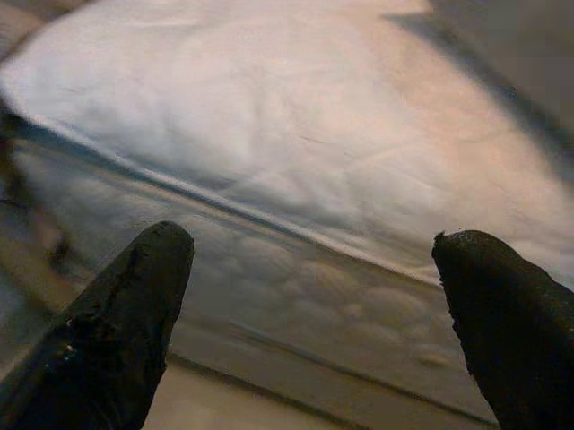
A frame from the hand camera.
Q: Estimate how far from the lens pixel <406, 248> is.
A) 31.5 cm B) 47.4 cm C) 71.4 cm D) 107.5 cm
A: A) 31.5 cm
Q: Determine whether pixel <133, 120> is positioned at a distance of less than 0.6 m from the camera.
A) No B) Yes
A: B) Yes
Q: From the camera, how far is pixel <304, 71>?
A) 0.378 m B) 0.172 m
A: A) 0.378 m
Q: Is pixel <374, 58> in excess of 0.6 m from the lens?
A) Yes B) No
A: B) No
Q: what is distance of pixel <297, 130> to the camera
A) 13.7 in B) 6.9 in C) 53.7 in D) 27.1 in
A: A) 13.7 in
